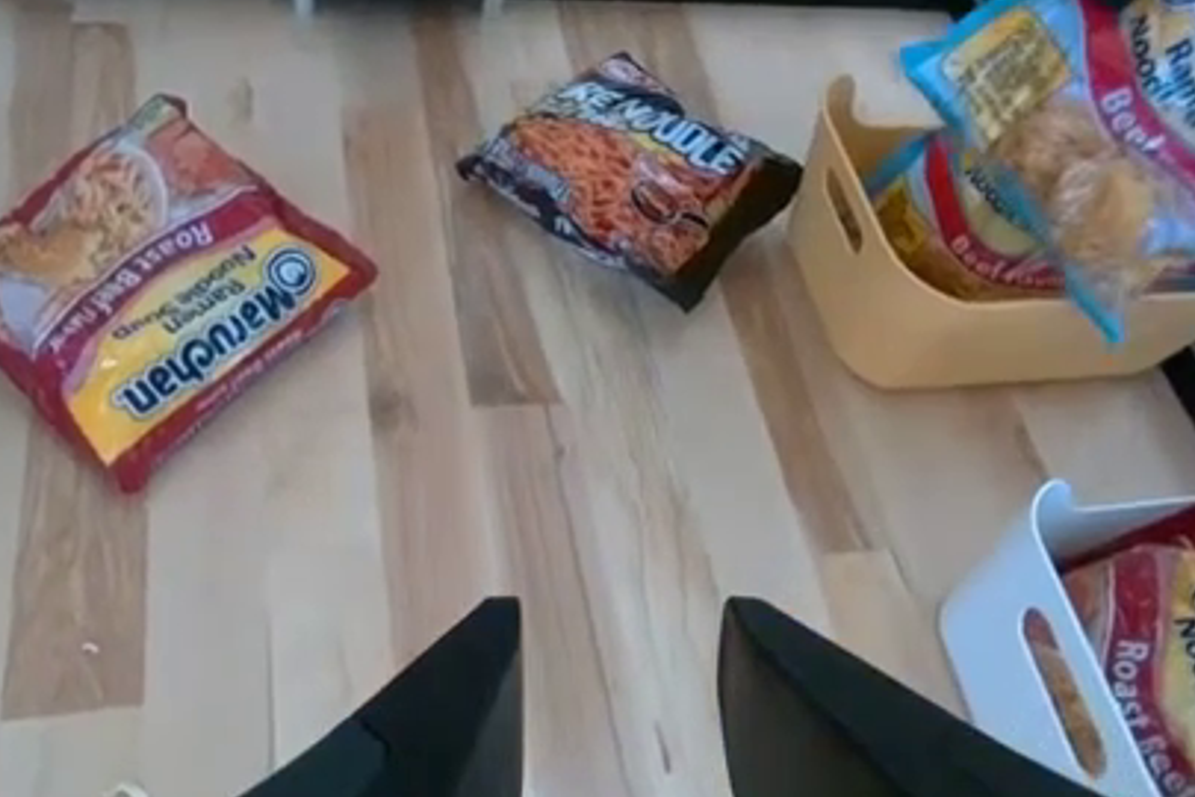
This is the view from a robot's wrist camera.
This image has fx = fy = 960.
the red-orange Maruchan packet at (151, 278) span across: 5.0 inches
